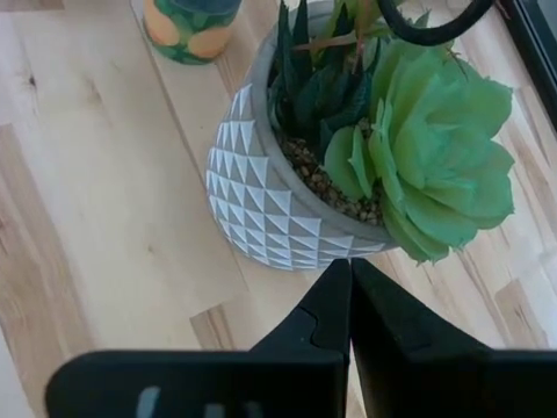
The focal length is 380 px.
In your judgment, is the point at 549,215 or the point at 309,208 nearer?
the point at 309,208

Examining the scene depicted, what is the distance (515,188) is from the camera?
1.302ft

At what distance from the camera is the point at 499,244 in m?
0.368

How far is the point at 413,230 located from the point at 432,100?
54mm

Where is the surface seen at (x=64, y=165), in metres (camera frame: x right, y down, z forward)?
(-0.133, -0.027, 0.250)

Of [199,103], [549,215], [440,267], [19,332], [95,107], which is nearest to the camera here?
[19,332]

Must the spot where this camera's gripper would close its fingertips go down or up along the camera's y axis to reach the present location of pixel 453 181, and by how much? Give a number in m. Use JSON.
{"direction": "up", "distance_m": 0.031}

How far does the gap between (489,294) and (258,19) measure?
33.0 cm

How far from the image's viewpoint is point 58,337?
0.226 m

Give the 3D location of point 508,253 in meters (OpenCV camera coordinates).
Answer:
(0.237, 0.046, 0.369)

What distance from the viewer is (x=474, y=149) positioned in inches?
6.42

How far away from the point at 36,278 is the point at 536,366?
0.256 meters

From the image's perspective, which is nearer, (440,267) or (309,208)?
(309,208)

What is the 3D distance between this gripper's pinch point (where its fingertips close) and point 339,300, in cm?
3.1

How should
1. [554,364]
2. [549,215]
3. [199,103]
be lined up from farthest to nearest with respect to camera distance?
[549,215] > [199,103] > [554,364]

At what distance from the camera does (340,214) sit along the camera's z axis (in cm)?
16.4

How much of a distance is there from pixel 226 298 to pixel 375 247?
124mm

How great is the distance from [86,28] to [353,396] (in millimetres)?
324

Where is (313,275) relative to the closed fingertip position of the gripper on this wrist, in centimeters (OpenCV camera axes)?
(0.7, 3.2, 18.2)

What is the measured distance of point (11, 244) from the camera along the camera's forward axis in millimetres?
230

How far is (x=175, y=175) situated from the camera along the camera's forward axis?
27.2cm

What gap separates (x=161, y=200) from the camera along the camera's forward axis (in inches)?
10.41

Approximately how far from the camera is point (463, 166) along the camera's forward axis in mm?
161

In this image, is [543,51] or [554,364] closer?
[554,364]

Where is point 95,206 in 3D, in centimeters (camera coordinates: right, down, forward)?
(-11.4, -0.2, 25.0)

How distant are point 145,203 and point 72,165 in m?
0.049

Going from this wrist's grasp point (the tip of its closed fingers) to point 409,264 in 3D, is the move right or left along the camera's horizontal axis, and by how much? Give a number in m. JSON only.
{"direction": "right", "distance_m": 0.093}
